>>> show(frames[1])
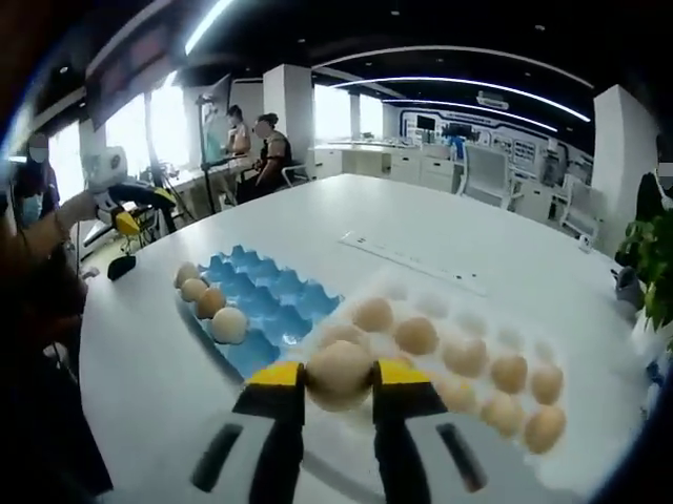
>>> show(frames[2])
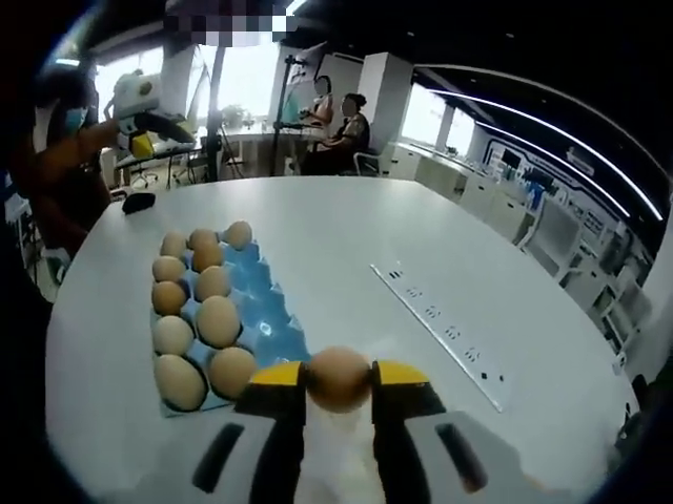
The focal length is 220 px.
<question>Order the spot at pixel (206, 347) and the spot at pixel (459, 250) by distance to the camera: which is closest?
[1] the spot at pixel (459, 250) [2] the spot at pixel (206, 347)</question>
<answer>[2] the spot at pixel (206, 347)</answer>
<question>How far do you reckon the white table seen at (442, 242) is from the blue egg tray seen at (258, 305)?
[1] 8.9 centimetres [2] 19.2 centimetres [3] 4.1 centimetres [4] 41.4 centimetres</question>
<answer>[4] 41.4 centimetres</answer>
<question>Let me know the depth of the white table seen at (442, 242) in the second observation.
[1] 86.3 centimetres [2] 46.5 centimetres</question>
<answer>[2] 46.5 centimetres</answer>
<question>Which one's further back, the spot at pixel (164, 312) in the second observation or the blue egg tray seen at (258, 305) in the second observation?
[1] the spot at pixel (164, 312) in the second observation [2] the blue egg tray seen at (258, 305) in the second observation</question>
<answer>[2] the blue egg tray seen at (258, 305) in the second observation</answer>
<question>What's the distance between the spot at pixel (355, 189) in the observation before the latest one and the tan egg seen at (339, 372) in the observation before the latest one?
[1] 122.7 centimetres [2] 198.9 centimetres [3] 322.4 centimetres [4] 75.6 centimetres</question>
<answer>[4] 75.6 centimetres</answer>
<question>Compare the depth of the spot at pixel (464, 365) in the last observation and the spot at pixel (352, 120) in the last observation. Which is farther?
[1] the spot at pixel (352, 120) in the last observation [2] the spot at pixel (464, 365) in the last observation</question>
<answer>[1] the spot at pixel (352, 120) in the last observation</answer>
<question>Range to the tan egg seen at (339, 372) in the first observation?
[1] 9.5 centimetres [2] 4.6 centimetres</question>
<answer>[1] 9.5 centimetres</answer>
